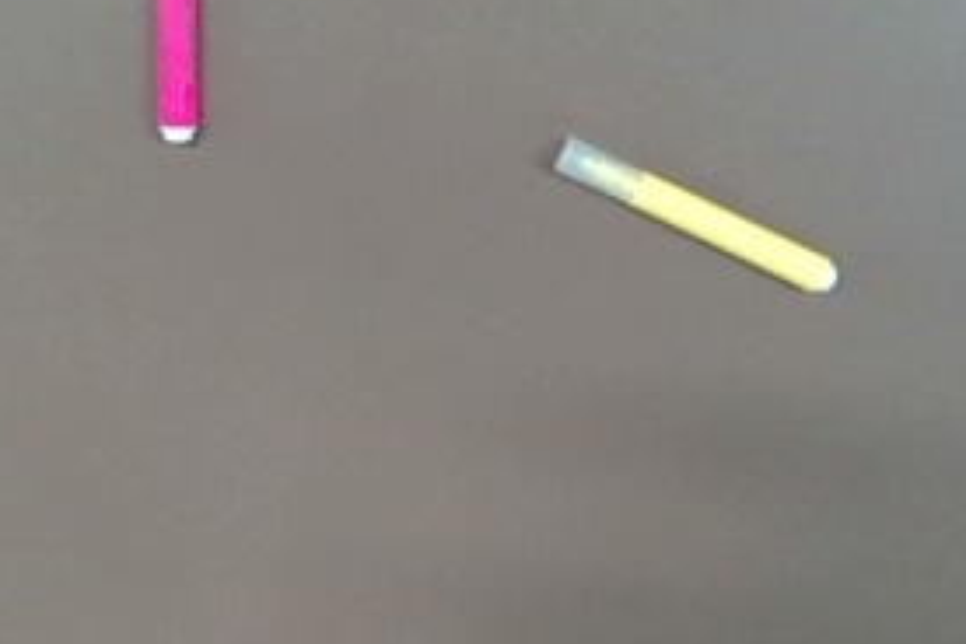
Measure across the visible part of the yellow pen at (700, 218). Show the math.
True size: about 13.4 cm
Edge pixels: (560, 151), (834, 284)
Apparent size = sqrt((834 - 560)^2 + (284 - 151)^2) = 305 px
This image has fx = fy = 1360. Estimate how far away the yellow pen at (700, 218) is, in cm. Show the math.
Depth = focal length * true size / apparent size = 1360 * 13.4 / 305 = 59.8 cm
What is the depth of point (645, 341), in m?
0.602
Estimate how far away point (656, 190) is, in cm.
57.6
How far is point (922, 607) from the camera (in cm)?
63.7
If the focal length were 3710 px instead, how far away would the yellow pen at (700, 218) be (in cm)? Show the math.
Depth = focal length * true size / apparent size = 3710 * 13.4 / 305 = 163.0 cm
